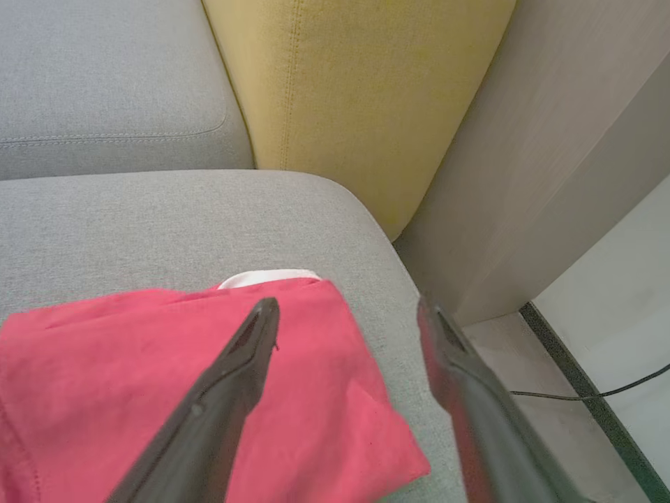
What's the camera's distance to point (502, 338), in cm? 72.1 cm.
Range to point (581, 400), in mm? 656 mm.
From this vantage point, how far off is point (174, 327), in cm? 18.8 cm.
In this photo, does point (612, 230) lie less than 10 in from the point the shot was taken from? No.
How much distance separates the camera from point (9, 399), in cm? 14.3 cm.
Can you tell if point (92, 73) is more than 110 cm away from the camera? No.
